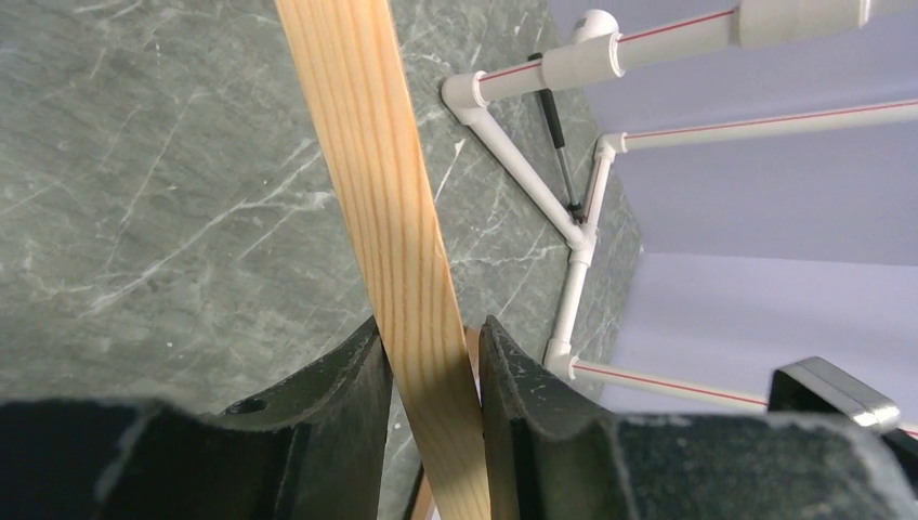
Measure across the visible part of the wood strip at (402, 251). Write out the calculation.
Physical span ~ 2.1 cm
Opposite edges: (360, 265), (441, 240)
Apparent span = sqrt((441 - 360)**2 + (265 - 240)**2) = 85 px
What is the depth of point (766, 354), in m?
0.835
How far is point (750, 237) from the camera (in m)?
0.893
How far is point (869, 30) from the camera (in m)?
0.520
